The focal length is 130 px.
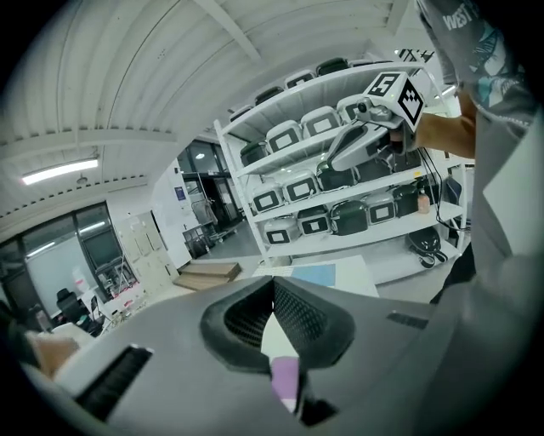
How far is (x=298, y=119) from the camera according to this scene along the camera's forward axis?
1.189 m

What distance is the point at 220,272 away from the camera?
7.007 feet

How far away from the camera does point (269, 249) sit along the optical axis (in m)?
1.252

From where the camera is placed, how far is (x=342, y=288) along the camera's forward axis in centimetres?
40.8

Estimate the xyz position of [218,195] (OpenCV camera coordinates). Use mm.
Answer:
(-2275, -886, 5152)

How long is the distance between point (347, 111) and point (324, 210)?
2.734 ft

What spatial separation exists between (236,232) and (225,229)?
2.123 feet

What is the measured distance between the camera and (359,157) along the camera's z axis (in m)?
0.160

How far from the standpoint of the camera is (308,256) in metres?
1.698

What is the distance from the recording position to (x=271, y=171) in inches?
60.24

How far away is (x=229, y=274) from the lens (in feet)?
6.708

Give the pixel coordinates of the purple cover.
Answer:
[285,378]

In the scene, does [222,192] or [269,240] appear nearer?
[269,240]

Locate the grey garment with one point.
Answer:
(456,15)

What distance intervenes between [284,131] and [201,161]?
17.418ft

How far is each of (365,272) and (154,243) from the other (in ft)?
12.119

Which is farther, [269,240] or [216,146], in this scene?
[216,146]

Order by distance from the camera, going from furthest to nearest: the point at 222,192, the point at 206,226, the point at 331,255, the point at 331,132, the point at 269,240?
the point at 222,192 > the point at 206,226 > the point at 331,255 > the point at 269,240 > the point at 331,132

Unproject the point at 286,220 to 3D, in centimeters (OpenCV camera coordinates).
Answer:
(14.5, 3.6, 122.2)
